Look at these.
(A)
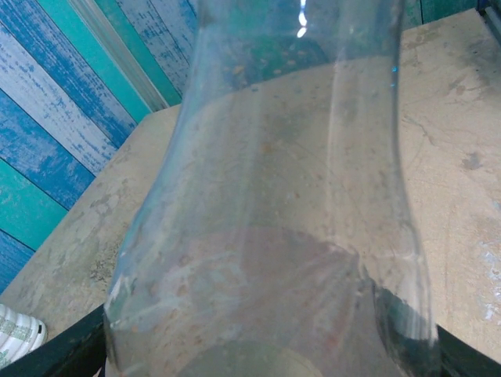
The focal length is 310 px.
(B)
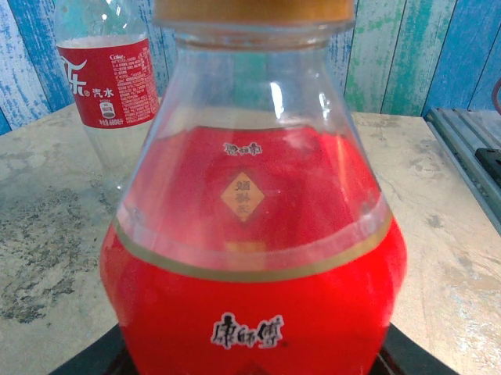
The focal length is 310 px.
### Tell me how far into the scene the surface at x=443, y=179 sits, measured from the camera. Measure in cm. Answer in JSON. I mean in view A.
{"estimate_cm": 27.5}

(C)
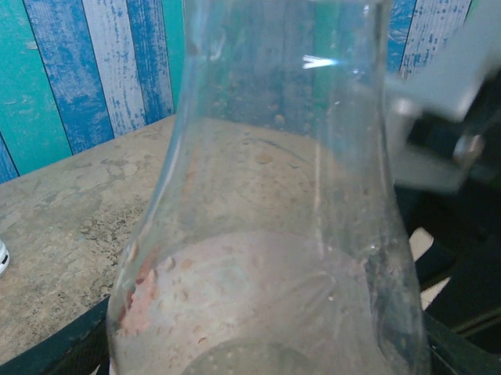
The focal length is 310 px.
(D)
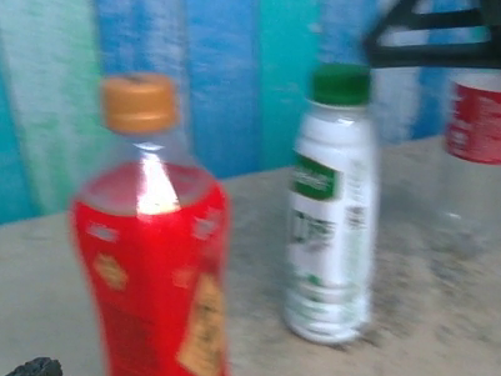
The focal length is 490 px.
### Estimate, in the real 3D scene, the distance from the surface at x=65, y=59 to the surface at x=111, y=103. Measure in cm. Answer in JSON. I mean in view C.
{"estimate_cm": 11.3}

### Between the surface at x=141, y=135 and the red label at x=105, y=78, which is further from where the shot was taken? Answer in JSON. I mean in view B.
{"estimate": "surface at x=141, y=135"}

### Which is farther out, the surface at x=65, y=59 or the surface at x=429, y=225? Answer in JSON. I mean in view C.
{"estimate": "surface at x=65, y=59"}

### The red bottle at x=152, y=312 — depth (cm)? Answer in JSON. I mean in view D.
{"estimate_cm": 21.2}

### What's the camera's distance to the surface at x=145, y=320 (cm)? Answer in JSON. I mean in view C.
{"estimate_cm": 6.9}

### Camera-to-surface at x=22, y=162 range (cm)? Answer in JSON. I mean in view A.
{"estimate_cm": 55.2}

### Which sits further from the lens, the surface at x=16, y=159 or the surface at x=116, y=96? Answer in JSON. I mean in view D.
{"estimate": "surface at x=16, y=159"}

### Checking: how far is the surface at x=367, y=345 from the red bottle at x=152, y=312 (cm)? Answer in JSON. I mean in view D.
{"estimate_cm": 21.2}

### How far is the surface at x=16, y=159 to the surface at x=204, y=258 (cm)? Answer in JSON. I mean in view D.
{"estimate_cm": 40.3}

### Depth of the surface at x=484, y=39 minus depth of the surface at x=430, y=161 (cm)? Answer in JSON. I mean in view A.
{"estimate_cm": 9.5}

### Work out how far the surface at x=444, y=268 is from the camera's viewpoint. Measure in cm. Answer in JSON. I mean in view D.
{"estimate_cm": 45.8}

